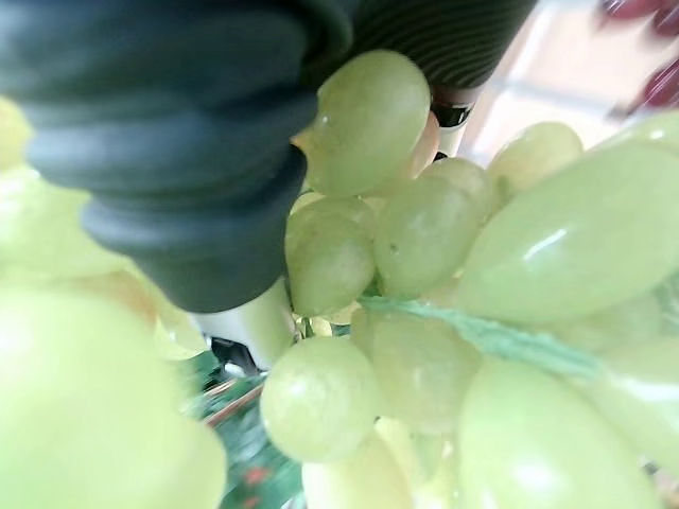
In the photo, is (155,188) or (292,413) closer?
(155,188)

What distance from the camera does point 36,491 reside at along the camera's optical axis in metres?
0.06

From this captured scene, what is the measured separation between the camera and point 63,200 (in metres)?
0.06

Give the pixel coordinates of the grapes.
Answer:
(424, 276)

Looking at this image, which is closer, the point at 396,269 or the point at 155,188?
the point at 155,188

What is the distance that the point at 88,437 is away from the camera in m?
0.07

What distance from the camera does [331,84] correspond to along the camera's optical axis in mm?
66

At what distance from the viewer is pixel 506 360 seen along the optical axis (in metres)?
0.07

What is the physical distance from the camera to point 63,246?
0.06m

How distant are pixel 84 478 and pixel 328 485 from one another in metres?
0.05

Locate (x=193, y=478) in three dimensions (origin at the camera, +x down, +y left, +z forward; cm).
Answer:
(5.1, 3.2, 8.3)

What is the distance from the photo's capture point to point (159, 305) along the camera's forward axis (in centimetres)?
8.4

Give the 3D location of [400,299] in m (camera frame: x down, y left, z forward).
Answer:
(0.007, -0.018, 0.079)

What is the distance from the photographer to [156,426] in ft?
0.26

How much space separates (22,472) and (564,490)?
3.80 inches

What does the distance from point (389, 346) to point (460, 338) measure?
0.01m

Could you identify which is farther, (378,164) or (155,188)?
(378,164)

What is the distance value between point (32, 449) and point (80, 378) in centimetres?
1.4
